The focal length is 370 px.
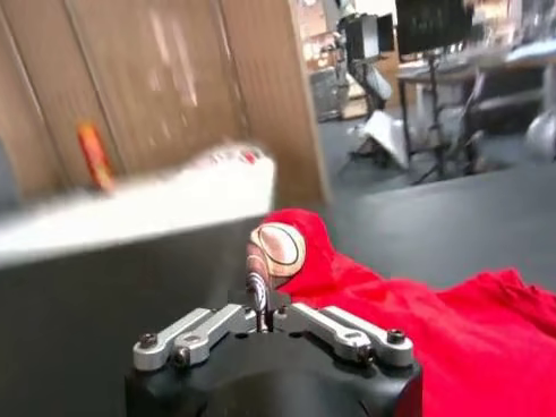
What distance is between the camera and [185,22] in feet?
4.112

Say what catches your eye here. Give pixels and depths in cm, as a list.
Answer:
- T-shirt [416,329]: 26.2 cm

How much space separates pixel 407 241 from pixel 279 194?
0.871m

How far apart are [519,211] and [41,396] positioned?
559 mm

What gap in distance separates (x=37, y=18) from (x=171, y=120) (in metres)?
0.687

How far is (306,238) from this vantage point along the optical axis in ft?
0.864

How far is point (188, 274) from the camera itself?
48.6cm

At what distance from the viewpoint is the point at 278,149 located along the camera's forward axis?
1.228 metres

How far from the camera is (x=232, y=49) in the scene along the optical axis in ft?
4.308

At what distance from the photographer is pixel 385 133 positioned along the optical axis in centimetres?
327.5

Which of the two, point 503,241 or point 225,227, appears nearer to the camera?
point 503,241

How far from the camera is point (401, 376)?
146mm

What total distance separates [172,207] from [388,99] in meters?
3.636

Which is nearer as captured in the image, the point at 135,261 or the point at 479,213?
the point at 479,213

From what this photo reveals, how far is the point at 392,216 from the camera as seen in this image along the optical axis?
0.528 m

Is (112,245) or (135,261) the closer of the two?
(135,261)

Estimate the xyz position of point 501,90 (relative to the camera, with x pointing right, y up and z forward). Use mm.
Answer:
(2111, 1124, 3708)

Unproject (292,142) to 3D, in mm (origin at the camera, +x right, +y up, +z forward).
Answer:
(42, 198, 1127)
